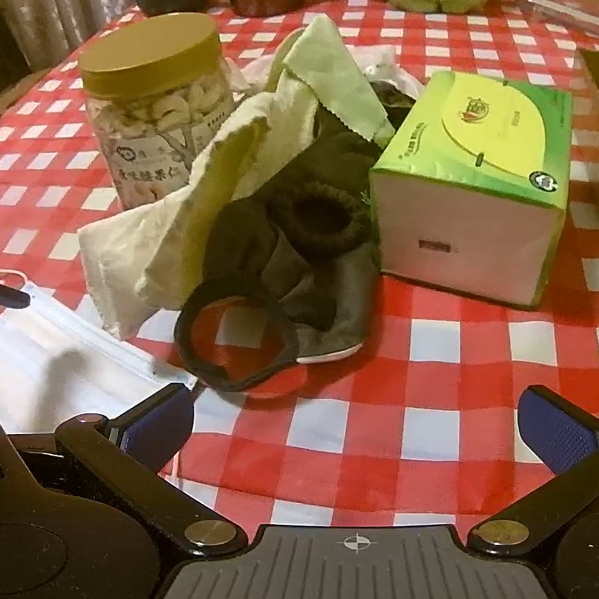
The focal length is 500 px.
Which side of the face mask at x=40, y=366 would you tap to send it away from the middle of the picture, right or left?
1) right
2) left
1
A card covers exactly one half of the image, left or right. Which half must it be if the face mask is showing?
1) left
2) right
2
